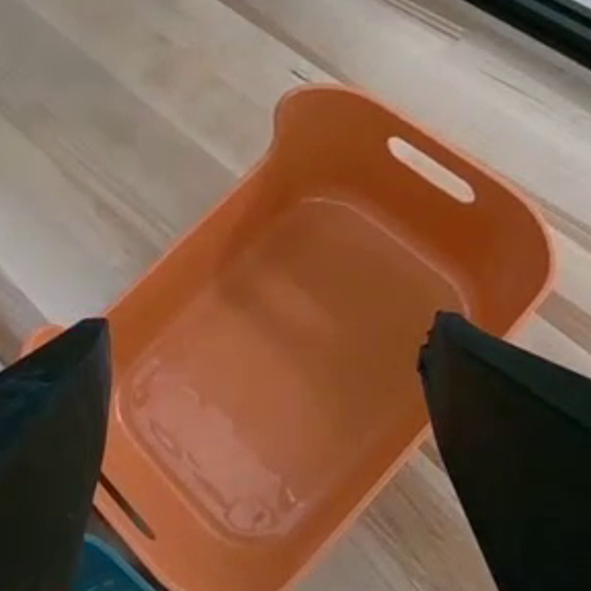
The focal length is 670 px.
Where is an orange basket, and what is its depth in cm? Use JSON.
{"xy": [269, 325], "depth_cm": 34.9}
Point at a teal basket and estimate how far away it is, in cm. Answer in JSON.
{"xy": [101, 561], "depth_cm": 26.8}
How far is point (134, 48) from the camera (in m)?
0.452
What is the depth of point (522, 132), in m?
0.375
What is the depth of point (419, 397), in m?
0.319
